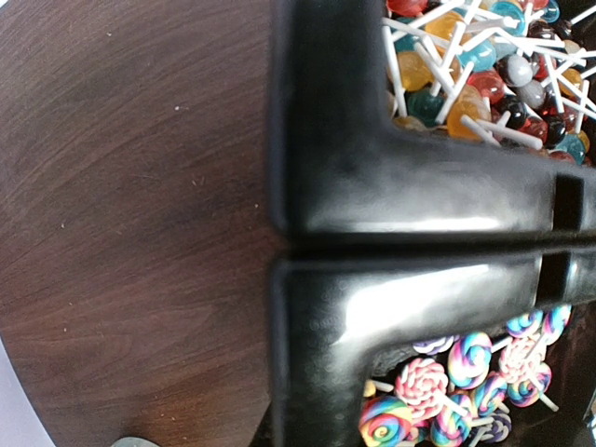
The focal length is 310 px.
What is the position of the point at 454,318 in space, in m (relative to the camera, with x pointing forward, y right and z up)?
(0.041, 0.022, -0.012)

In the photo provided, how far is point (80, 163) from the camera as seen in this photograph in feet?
0.641

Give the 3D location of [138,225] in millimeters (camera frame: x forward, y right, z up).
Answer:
(197, -116, 5)

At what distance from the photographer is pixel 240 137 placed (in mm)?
195

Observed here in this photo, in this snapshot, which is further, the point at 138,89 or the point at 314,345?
the point at 138,89

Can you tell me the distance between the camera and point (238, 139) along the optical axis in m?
0.195

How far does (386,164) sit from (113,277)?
0.224 metres

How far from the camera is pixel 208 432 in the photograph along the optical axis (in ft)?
0.660

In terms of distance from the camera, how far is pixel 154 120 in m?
0.195

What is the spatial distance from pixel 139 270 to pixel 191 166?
0.267 ft

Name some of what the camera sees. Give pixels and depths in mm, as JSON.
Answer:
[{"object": "black tray", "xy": [400, 191], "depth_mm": 37}]

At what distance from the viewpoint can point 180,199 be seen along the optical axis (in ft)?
0.644

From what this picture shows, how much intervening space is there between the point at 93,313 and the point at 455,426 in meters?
0.248

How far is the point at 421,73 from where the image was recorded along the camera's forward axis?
9.6cm

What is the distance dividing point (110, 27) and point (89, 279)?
0.211m

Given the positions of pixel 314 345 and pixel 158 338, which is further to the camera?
pixel 158 338

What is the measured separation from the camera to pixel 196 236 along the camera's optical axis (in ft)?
0.646
